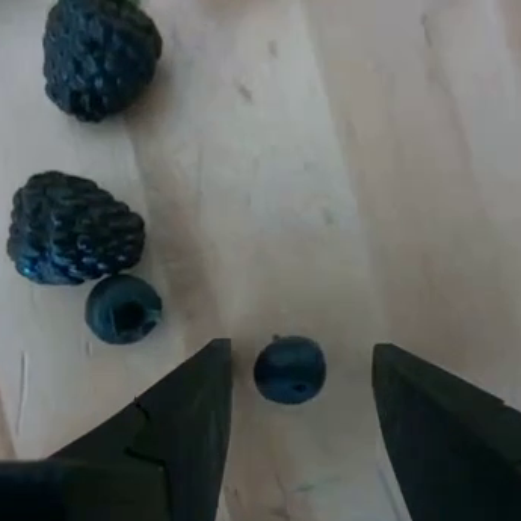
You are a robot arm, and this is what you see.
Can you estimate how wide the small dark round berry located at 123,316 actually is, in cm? 1.5
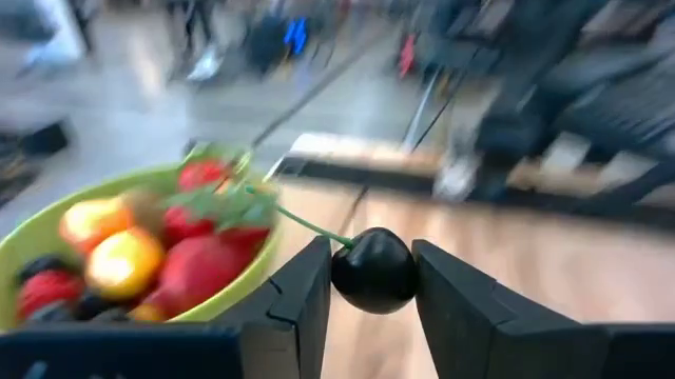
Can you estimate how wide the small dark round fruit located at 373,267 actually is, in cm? 2.3
